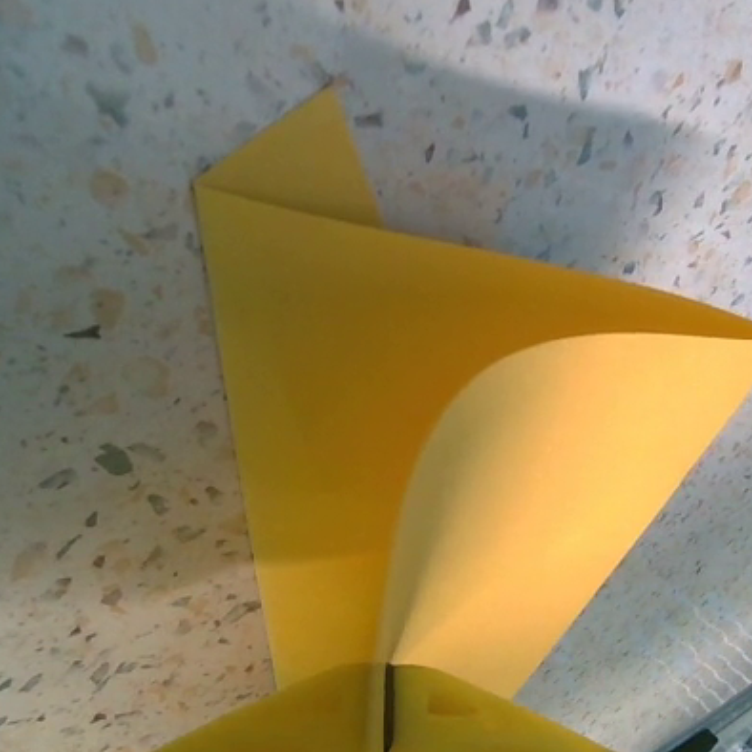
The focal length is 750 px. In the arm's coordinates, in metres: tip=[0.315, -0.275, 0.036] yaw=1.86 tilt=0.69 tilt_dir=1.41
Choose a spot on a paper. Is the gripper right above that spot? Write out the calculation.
Paper: at (466, 426)
Where the gripper would land: (293, 584)
Error right in the picture ≈ 0.022 m
Error up in the picture ≈ 0.026 m
Picture right, in the arm's axes = (cos(yaw), sin(yaw)) = (cos(1.86), sin(1.86)) = (-0.285, 0.958)
Picture up, in the arm's axes = (-sin(yaw), cos(yaw)) = (-0.958, -0.285)
Move = error right · picture right + error up · picture up = 0.022 · (-0.285, 0.958) + 0.026 · (-0.958, -0.285) = (-0.031, 0.014) m
Goal = tip + move = (0.315, -0.275) + (-0.031, 0.014) = (0.284, -0.261) m
Distance to move = √((-0.031)² + 0.014²) = 0.034 m
Lined up (within 0.02 m)? 0.034 ≥ 0.02, so no
